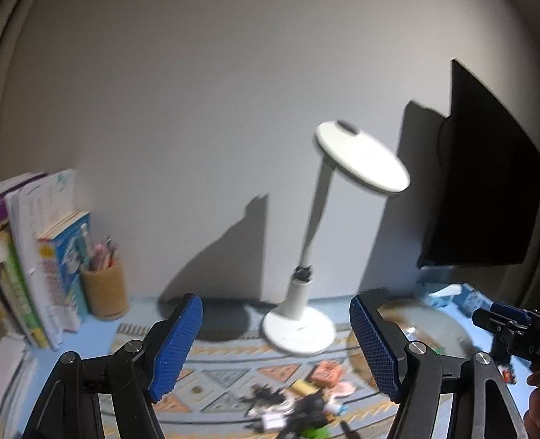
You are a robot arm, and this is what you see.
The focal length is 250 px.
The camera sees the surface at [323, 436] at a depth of 25 cm.
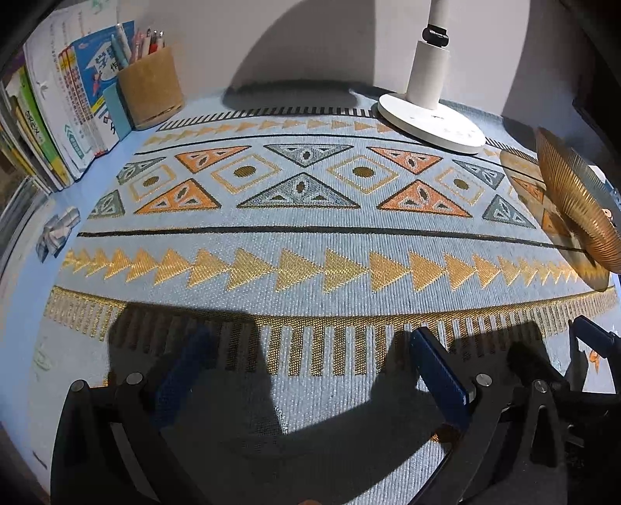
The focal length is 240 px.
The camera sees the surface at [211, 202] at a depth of 17 cm.
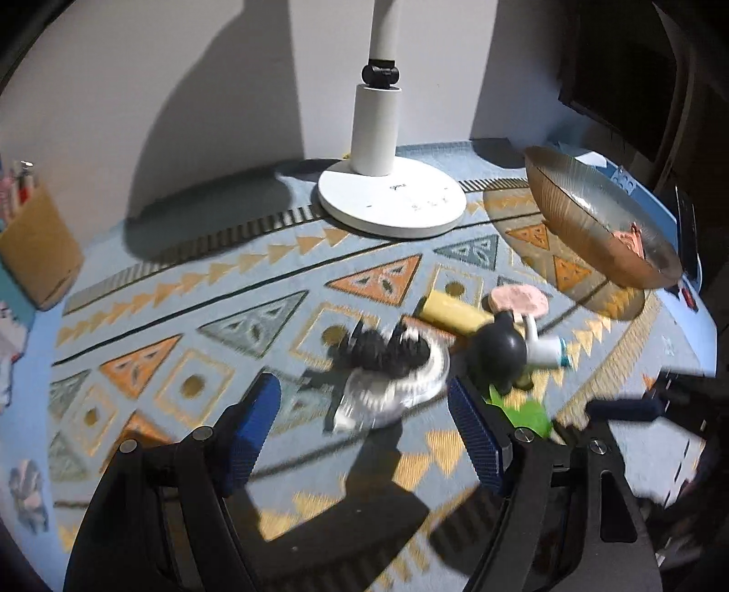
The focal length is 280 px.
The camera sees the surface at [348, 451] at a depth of 13 cm.
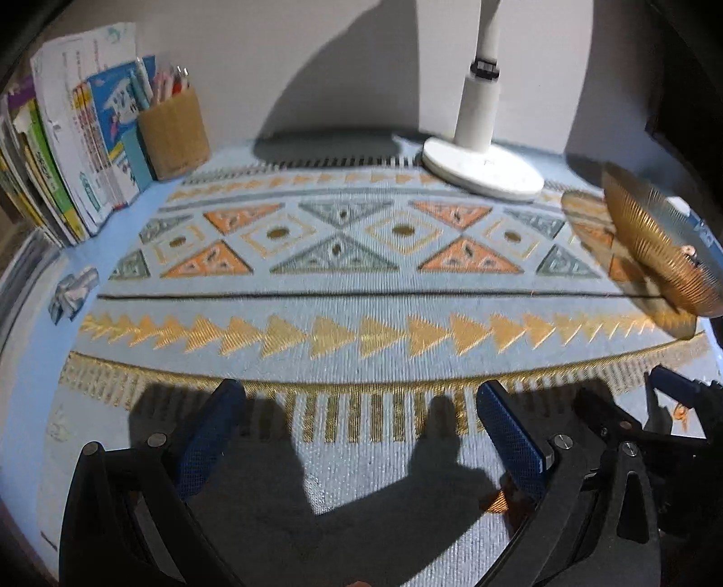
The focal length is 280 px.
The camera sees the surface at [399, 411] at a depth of 12 cm.
